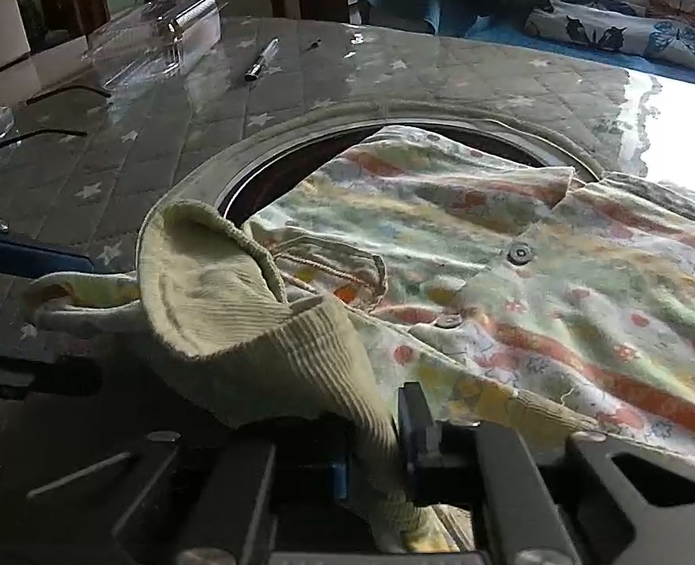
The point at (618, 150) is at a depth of 40.5 centimeters.
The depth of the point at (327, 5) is 284.6 centimeters.
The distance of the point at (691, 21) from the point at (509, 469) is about 193.6 centimeters.
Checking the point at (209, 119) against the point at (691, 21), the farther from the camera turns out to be the point at (691, 21).
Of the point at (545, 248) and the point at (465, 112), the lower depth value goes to the point at (545, 248).
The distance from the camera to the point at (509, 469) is 7.9 centimeters.
